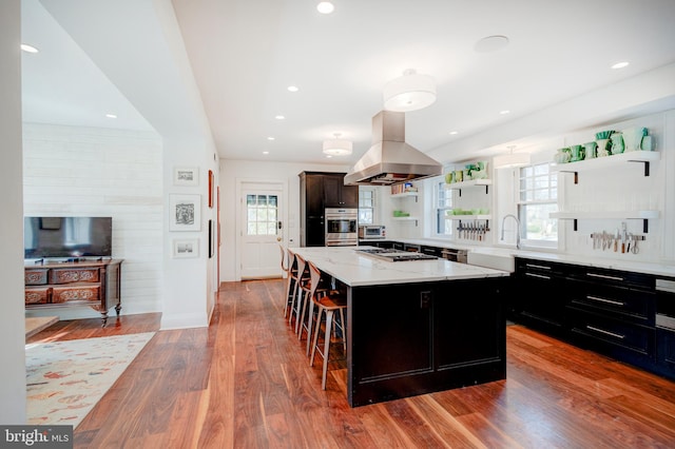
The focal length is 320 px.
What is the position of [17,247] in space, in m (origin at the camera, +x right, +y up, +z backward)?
(-0.92, -0.07, -0.93)

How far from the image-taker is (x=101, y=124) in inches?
172

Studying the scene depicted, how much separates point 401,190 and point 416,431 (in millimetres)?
5737

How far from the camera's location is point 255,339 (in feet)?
11.6

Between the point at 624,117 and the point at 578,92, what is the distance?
52cm

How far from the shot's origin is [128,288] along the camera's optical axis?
457 cm

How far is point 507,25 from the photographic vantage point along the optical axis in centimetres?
221

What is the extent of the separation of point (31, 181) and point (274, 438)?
4689mm

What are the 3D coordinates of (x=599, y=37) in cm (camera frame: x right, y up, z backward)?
(190, 136, -234)

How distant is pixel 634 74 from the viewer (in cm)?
292

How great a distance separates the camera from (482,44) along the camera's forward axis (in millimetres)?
2430

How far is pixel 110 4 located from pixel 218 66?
1295 mm

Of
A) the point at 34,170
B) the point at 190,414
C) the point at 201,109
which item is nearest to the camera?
the point at 190,414

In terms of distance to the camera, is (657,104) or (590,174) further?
(590,174)

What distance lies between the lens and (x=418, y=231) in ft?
23.2

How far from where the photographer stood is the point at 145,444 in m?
1.89

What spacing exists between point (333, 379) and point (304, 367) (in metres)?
0.35

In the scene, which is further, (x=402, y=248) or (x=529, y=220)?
(x=402, y=248)

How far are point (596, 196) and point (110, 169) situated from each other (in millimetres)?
6196

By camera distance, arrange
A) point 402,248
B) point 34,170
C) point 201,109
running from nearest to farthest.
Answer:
point 201,109 → point 34,170 → point 402,248

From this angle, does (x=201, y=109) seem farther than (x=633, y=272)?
Yes

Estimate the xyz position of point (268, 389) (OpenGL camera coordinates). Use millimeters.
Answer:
(-535, -1278, -2506)

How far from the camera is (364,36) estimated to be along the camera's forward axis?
7.66 feet
